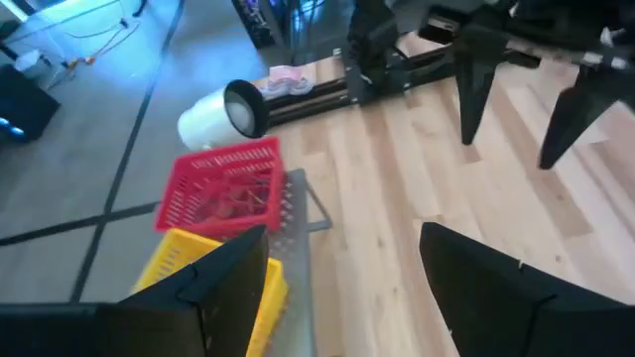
Of the spot at pixel (24, 71) and the spot at pixel (475, 77), nearest the camera position is the spot at pixel (475, 77).
The z-distance from the camera to the spot at pixel (247, 202) is 0.42 meters.
By my estimate, the spot at pixel (130, 190) is 2.06 meters from the camera.
The distance from the camera to the spot at pixel (245, 38) comes out to 2.72 meters.
Checking the spot at pixel (308, 111) against the spot at pixel (146, 44), the farther from the camera turns out to be the spot at pixel (146, 44).
